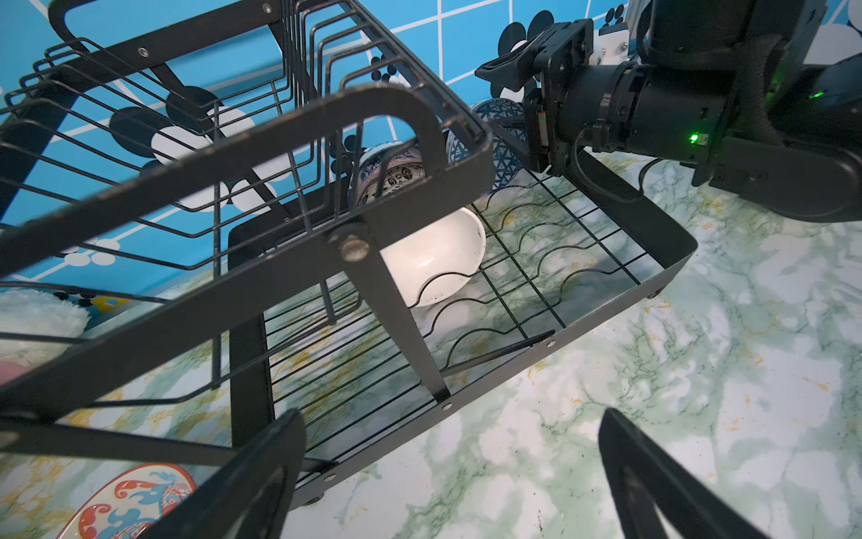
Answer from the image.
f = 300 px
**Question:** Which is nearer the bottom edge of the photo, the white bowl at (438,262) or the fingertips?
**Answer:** the fingertips

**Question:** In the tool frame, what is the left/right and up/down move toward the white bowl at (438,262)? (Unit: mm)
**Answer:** left 7 mm and down 74 mm

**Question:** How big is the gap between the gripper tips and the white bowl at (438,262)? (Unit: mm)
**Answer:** 251 mm

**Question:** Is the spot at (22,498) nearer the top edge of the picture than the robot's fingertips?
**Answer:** no

